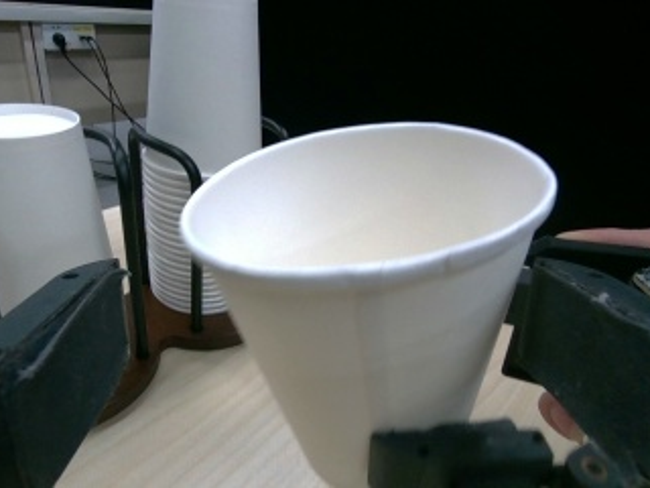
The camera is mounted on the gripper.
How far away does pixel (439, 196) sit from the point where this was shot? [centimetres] 12.7 centimetres.
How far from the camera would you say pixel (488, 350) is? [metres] 0.108 metres.
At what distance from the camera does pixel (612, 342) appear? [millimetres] 72 millimetres.
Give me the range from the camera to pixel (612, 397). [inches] 2.9 inches.
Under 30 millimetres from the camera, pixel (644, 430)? No.
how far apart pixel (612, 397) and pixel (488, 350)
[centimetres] 3.6 centimetres.
